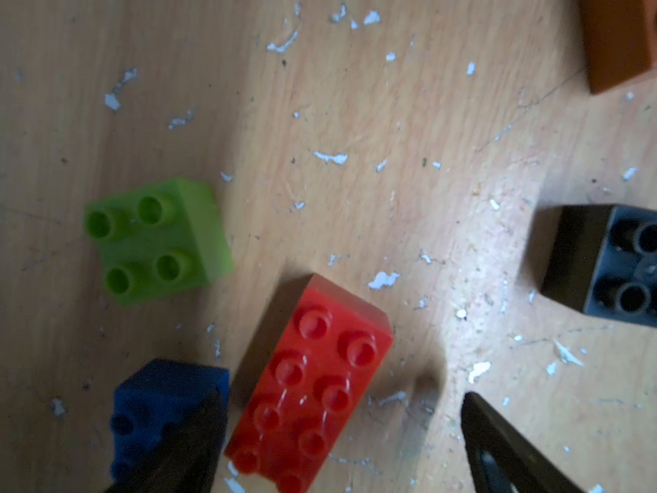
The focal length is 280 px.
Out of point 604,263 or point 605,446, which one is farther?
point 605,446

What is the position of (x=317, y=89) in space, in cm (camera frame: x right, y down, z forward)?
(-0.4, -5.0, 9.4)

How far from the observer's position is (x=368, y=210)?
0.323 feet

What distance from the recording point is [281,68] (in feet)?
0.309

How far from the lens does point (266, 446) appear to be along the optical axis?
9.2cm

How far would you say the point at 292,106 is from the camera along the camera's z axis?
9.5cm

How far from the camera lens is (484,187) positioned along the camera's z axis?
96 mm

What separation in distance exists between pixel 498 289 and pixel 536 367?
0.108 ft

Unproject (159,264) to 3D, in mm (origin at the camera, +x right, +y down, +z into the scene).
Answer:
(-50, 5, 83)

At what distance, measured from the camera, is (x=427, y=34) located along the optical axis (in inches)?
3.56

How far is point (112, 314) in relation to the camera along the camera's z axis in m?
0.108

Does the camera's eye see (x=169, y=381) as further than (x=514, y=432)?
Yes

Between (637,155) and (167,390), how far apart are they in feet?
0.573

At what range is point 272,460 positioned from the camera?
0.092 metres

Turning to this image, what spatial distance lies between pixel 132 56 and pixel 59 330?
10.0 centimetres

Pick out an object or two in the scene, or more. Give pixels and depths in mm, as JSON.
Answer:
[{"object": "dark blue brick", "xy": [164, 392], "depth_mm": 89}, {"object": "lime green brick", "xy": [155, 239], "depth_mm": 85}, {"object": "red brick", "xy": [309, 384], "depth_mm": 88}]

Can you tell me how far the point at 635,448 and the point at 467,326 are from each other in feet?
0.278
